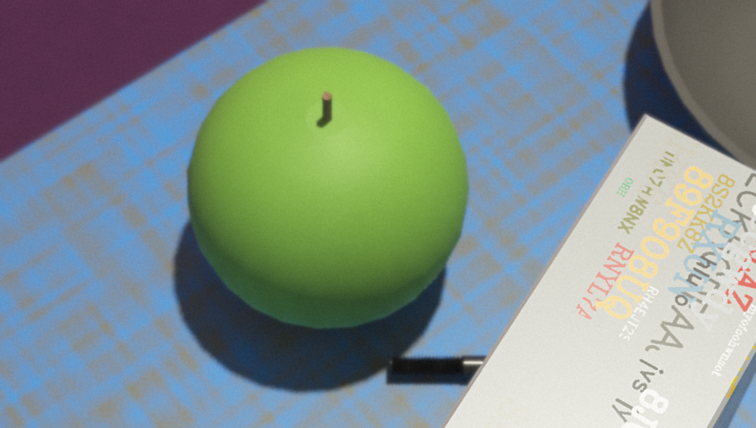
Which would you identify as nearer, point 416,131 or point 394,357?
point 416,131

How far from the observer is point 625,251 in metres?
0.30

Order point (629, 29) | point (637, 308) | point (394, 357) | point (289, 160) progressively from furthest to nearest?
point (629, 29) → point (394, 357) → point (289, 160) → point (637, 308)

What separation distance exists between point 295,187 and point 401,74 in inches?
1.85

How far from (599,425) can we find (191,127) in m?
0.26

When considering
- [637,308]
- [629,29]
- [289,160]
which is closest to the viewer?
[637,308]

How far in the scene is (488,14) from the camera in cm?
54.5

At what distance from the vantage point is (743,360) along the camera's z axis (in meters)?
0.29

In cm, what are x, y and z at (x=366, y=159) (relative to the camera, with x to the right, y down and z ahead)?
(-0.3, -1.4, 44.0)

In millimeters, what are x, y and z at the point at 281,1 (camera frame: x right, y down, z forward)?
(-30, -66, 546)

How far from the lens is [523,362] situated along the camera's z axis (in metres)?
0.29

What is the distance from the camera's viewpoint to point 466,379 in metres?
0.48

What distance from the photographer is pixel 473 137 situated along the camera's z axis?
52.3 centimetres

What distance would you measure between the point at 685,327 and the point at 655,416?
0.056ft

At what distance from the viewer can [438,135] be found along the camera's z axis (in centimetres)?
45.5

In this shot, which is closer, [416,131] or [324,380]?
[416,131]

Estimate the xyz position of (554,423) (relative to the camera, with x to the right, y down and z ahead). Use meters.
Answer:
(0.028, 0.034, 0.284)

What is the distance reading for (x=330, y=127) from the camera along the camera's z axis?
0.44 meters

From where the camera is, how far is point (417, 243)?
0.45 m

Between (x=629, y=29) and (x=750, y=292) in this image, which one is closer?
(x=750, y=292)

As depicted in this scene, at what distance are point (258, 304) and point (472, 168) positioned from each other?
0.09 metres

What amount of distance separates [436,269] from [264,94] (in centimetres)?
6.4

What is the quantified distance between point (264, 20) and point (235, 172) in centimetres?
10.9
